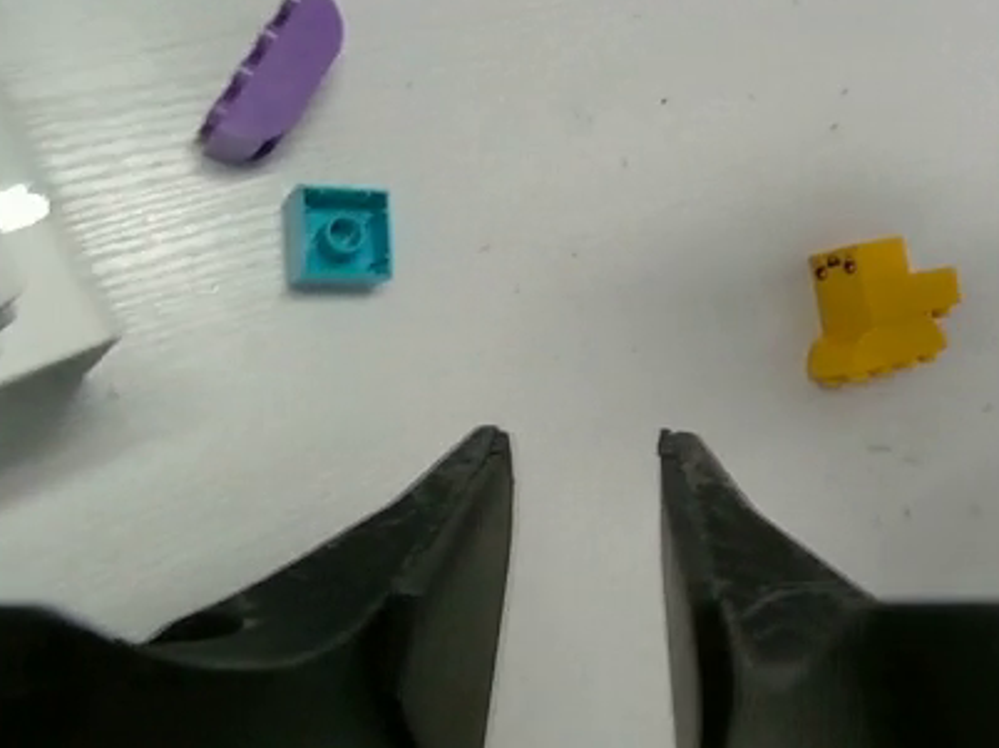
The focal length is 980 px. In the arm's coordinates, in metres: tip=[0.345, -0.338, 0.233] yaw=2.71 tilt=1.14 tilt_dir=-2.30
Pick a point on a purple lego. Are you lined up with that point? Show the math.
Purple lego: at (267, 98)
Where the gripper would land, going straight down: (259, 477)
Gap right in the picture ~ -0.014 m
Gap up in the picture ~ 0.121 m
Picture right, in the arm's axes = (cos(yaw), sin(yaw)) = (cos(2.71), sin(2.71)) = (-0.908, 0.418)
Picture up, in the arm's axes = (-sin(yaw), cos(yaw)) = (-0.418, -0.908)
Move = gap right * picture right + gap up * picture up = -0.014 * (-0.908, 0.418) + 0.121 * (-0.418, -0.908) = (-0.038, -0.116) m
Goal = tip + move = (0.345, -0.338) + (-0.038, -0.116) = (0.307, -0.454) m
Distance to move = sqrt((-0.038)**2 + (-0.116)**2) = 0.122 m
Lined up (within 0.02 m)? 0.122 >= 0.02, so no
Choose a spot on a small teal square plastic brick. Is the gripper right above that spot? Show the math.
Small teal square plastic brick: at (336, 227)
Where the gripper would land, going straight down: (259, 477)
Gap right in the picture ~ 0.016 m
Gap up in the picture ~ 0.087 m
Picture right, in the arm's axes = (cos(yaw), sin(yaw)) = (cos(2.71), sin(2.71)) = (-0.908, 0.418)
Picture up, in the arm's axes = (-sin(yaw), cos(yaw)) = (-0.418, -0.908)
Move = gap right * picture right + gap up * picture up = 0.016 * (-0.908, 0.418) + 0.087 * (-0.418, -0.908) = (-0.051, -0.072) m
Goal = tip + move = (0.345, -0.338) + (-0.051, -0.072) = (0.294, -0.410) m
Distance to move = sqrt((-0.051)**2 + (-0.072)**2) = 0.088 m
Lined up (within 0.02 m)? 0.088 >= 0.02, so no
